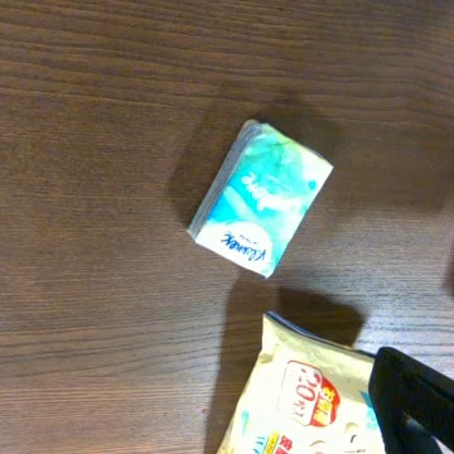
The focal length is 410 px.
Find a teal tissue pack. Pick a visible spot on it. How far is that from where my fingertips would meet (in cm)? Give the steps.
Where the fingertips would meet: pixel (168, 373), depth ≈ 9.5 cm
Teal tissue pack: pixel (274, 172), depth ≈ 22.2 cm
Forward = object depth − fingertip depth = 22.2 − 9.5 = 12.7 cm
Right of the fingertips ≈ 5.6 cm
Down from the fingertips ≈ -6.4 cm
Straight-line distance = √(forward² + right² + down²) = √(12.7² + 5.6² + (-6.4)²) = 15.3 cm
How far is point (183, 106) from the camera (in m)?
0.23
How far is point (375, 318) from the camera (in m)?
0.29
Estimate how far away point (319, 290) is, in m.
0.28
